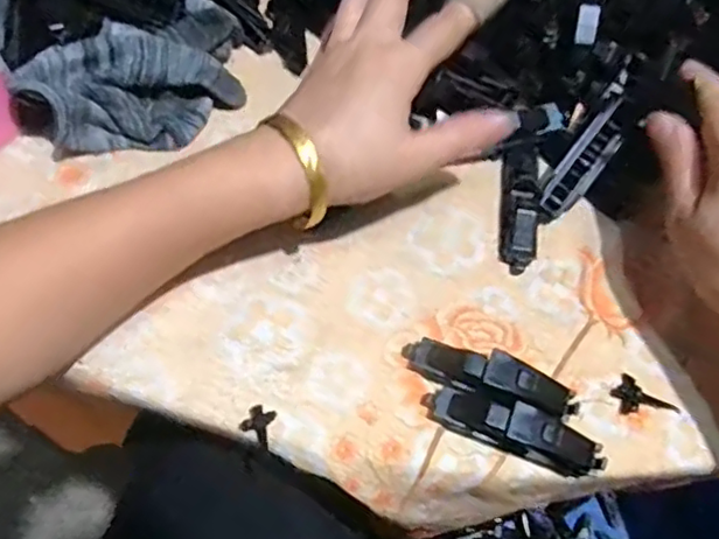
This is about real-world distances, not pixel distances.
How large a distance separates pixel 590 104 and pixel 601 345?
0.447 feet

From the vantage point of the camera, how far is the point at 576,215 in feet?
1.259

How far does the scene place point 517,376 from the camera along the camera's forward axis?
1.057ft

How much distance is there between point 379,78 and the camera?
1.038ft

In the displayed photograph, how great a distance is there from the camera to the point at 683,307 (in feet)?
1.193

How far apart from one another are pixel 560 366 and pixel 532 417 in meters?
0.040

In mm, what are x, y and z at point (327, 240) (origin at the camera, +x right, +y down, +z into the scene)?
(-18, -16, 372)

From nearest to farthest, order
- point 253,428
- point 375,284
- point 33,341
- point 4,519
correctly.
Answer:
1. point 33,341
2. point 253,428
3. point 375,284
4. point 4,519

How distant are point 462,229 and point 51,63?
0.243 m

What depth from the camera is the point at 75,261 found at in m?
0.293

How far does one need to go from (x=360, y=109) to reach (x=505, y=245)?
11.2 cm

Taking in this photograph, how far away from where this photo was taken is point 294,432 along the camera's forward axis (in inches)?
12.74

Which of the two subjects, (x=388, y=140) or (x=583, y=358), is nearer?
(x=388, y=140)

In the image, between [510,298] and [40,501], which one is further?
[40,501]

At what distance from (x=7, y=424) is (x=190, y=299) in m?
0.905

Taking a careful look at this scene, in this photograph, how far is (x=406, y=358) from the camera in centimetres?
34.5

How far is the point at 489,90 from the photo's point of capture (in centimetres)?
37.4

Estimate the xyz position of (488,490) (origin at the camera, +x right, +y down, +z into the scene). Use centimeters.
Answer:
(6.1, 10.6, 33.0)

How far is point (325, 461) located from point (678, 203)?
0.201 metres

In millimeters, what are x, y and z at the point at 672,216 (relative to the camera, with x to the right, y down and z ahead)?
(143, -24, 322)

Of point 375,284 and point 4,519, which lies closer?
point 375,284

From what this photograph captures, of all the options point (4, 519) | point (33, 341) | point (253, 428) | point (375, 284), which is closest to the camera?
point (33, 341)

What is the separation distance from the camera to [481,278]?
366mm
